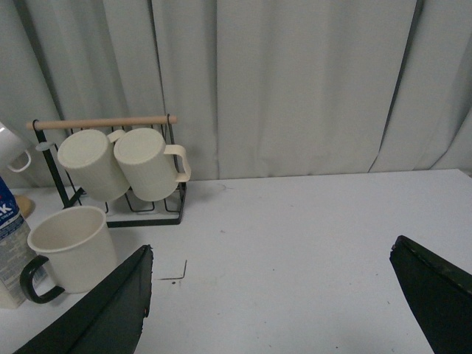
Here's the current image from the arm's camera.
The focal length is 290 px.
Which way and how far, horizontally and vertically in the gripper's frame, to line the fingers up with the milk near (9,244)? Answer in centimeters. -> Left by 28.2 centimeters and down by 17.2 centimeters
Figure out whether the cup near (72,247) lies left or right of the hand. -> Left
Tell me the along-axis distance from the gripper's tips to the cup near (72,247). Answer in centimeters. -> 18.6 centimeters
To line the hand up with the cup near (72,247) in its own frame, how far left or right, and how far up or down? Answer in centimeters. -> Left by 20.5 centimeters and down by 17.5 centimeters
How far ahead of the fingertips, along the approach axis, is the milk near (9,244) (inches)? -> 7.4 inches
